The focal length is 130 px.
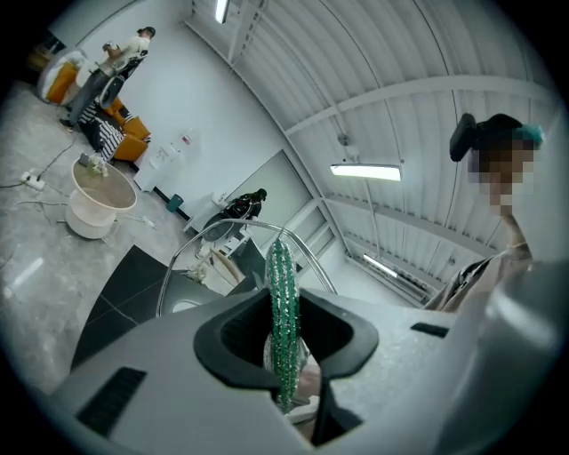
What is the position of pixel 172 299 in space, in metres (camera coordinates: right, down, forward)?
(-0.310, 0.209, 0.287)

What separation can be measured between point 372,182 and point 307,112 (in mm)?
1659

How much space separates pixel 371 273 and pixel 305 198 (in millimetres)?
3411

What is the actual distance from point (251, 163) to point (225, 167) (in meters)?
0.536

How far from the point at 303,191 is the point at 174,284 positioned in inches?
137.21

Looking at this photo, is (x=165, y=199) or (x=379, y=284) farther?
(x=379, y=284)

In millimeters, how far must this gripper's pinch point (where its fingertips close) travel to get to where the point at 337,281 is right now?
5582

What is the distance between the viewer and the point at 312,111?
5.819ft

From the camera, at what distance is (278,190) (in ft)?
10.473

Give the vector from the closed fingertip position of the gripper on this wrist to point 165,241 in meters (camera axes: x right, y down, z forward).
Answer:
(-1.503, 0.152, 1.294)

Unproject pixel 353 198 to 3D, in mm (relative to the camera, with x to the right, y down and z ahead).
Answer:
(1647, -619, 2851)

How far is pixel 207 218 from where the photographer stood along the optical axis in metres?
2.120

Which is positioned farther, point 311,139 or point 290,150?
point 290,150

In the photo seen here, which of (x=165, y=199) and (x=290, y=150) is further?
(x=290, y=150)

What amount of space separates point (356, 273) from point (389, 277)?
4.186ft

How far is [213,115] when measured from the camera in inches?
76.39

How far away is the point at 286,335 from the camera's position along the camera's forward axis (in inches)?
2.97

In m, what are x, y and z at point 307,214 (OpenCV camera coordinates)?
(0.705, -0.303, 3.710)

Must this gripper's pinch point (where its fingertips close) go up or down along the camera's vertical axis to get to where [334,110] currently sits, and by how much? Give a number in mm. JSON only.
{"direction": "up", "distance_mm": 1536}

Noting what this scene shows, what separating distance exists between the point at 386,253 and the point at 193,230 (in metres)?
4.613

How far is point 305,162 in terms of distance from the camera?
2879mm

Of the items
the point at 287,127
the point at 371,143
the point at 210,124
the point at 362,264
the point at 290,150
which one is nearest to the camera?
the point at 371,143

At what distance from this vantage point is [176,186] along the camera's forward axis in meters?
2.072

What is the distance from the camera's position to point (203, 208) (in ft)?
6.689

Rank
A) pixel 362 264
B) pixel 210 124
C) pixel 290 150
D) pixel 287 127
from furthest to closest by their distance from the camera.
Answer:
1. pixel 362 264
2. pixel 290 150
3. pixel 287 127
4. pixel 210 124

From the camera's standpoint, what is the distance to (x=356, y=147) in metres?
1.504

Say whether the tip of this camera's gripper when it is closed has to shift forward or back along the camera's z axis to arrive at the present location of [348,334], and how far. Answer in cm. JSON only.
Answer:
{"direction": "back", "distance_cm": 4.4}
